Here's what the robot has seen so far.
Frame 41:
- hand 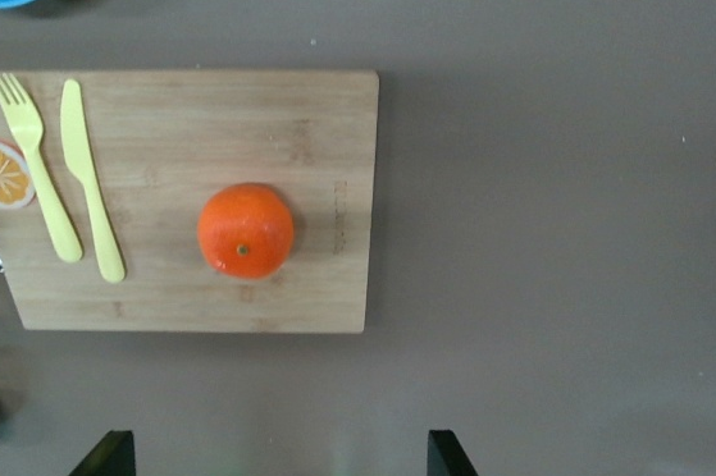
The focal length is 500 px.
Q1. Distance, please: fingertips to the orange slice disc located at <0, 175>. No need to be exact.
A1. 362 mm

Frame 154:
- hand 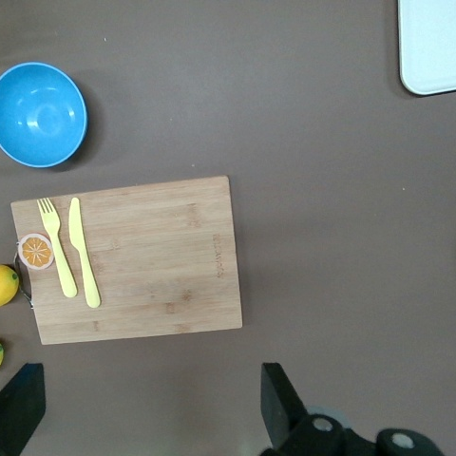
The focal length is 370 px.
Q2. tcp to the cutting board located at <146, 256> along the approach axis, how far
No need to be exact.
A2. 401 mm

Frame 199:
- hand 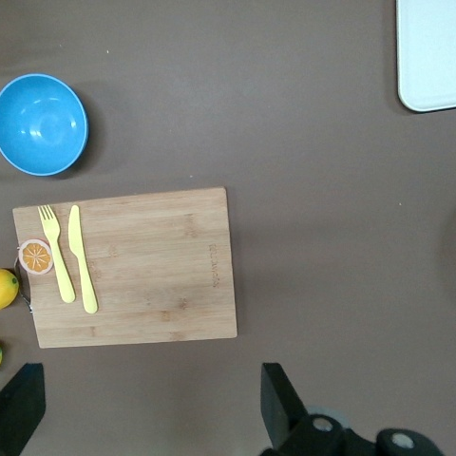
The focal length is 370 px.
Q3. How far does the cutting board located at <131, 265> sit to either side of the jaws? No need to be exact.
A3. left: 61 mm

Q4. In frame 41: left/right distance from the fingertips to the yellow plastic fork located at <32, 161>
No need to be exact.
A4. left: 213 mm

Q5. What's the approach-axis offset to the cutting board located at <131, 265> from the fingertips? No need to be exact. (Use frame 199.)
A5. 411 mm

